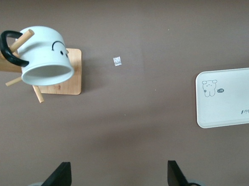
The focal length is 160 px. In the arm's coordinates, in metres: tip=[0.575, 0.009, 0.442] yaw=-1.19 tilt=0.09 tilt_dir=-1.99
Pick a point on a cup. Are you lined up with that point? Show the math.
Cup: pixel (45, 55)
Where the gripper would land: (120, 101)
Offset right in the picture ≈ -0.123 m
Offset up in the picture ≈ 0.128 m
Picture right, in the arm's axes = (cos(yaw), sin(yaw)) = (cos(-1.19), sin(-1.19)) = (0.372, -0.928)
Picture up, in the arm's axes = (-sin(yaw), cos(yaw)) = (0.928, 0.372)
Move = offset right * picture right + offset up * picture up = -0.123 * (0.372, -0.928) + 0.128 * (0.928, 0.372) = (0.073, 0.162) m
Goal = tip + move = (0.575, 0.009) + (0.073, 0.162) = (0.648, 0.171) m
Length of the move = sqrt(0.073^2 + 0.162^2) = 0.178 m
Lined up (within 0.02 m)? 0.178 >= 0.02, so no
